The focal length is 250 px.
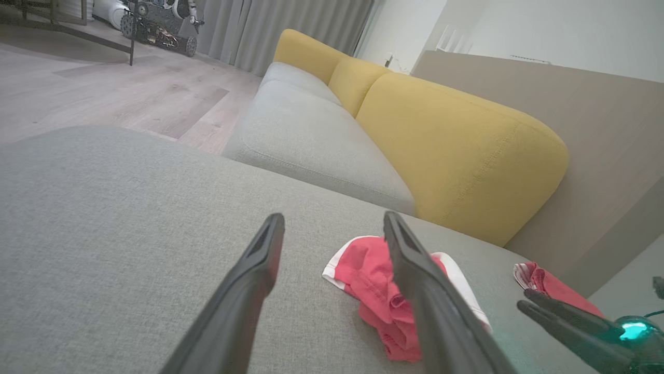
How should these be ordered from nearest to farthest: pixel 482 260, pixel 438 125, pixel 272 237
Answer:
pixel 272 237, pixel 482 260, pixel 438 125

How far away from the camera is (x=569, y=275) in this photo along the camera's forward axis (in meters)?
0.69

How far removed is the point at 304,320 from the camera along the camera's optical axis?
229 mm

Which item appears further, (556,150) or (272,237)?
(556,150)

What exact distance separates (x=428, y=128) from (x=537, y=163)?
1.166 ft

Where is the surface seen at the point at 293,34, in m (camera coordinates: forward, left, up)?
(2.593, 0.400, 1.706)

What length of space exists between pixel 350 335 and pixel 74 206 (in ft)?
0.95

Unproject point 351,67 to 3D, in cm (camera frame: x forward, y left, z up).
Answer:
(207.2, -16.0, 108.0)

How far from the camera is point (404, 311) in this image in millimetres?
207

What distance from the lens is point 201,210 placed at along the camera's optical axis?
0.29 m

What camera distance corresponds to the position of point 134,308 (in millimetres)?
182

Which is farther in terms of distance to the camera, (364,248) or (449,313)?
(364,248)

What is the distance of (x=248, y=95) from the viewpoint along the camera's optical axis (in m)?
2.35

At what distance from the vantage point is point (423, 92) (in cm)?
104.1

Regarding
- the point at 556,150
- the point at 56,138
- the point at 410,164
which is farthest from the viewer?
the point at 410,164

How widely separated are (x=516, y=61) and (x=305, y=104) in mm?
890

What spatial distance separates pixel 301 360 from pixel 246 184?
260 mm

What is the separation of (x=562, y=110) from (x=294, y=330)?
1.05 metres

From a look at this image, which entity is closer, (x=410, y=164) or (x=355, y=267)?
(x=355, y=267)

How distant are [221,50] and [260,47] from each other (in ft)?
1.61

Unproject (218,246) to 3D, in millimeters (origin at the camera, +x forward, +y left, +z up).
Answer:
(257, 115, -49)

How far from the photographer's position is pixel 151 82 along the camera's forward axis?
161.8 cm

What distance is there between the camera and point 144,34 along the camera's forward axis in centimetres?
243.2
